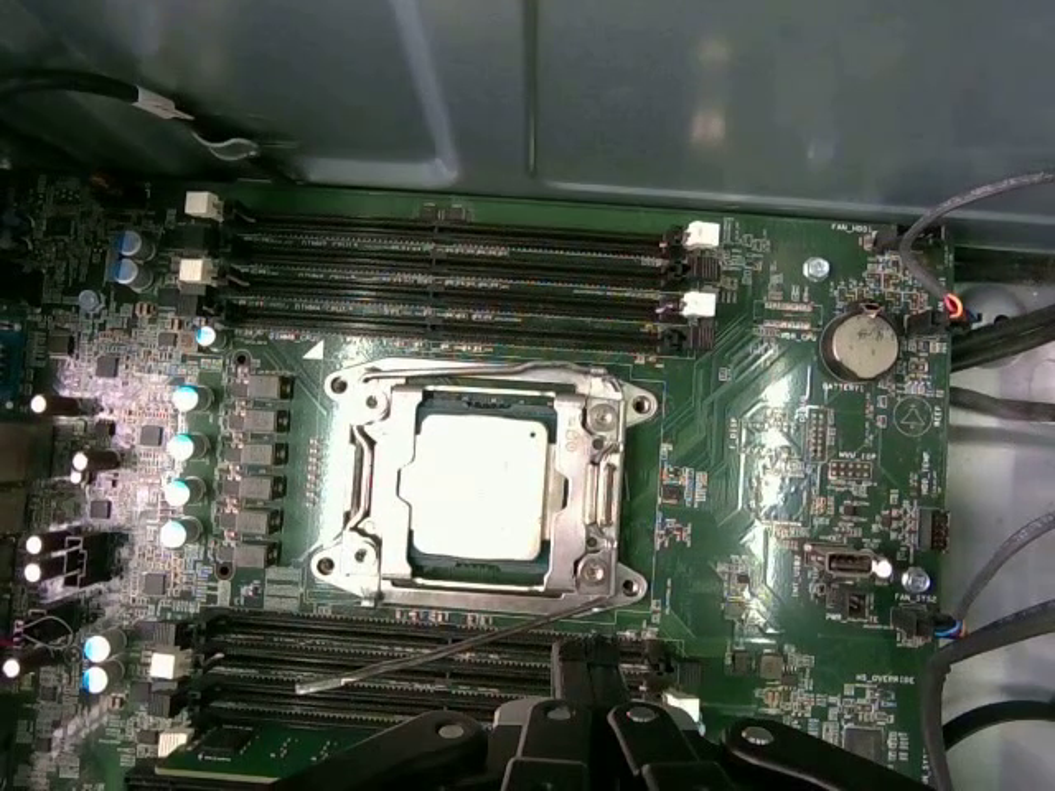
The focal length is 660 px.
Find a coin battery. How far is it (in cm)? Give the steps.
Position in the image: (861, 346)
Endpoints: (825, 363), (894, 329)
Size in the image = √((894 − 825)² + (363 − 329)²) = 77 px
Physical size ≈ 2.3 cm
Distance = focal length × physical size / size in the image = 660 × 2.3 / 77 = 19.7 cm
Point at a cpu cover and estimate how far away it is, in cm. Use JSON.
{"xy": [592, 496], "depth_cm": 19.4}
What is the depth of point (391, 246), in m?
0.204
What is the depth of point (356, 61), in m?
0.143
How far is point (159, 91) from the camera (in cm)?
16.2
